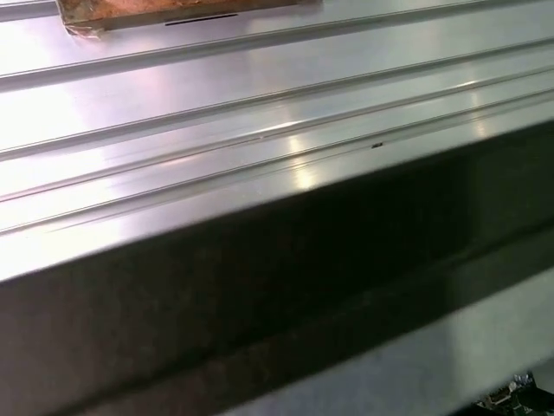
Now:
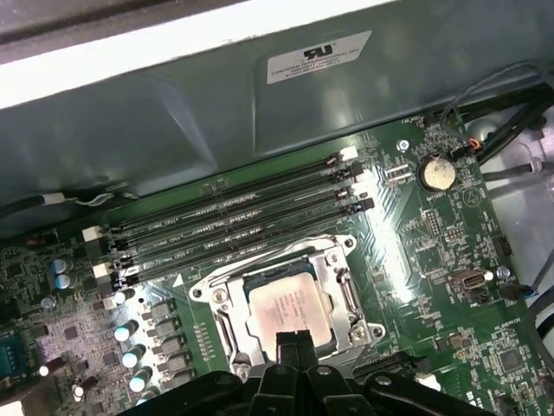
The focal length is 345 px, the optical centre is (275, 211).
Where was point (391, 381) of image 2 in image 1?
on the gripper
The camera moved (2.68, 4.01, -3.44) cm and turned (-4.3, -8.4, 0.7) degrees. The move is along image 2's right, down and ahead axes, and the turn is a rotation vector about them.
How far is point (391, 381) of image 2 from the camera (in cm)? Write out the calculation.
In image 1: it moves with the camera, so can't triangulate
Depth ≈ 10.7 cm
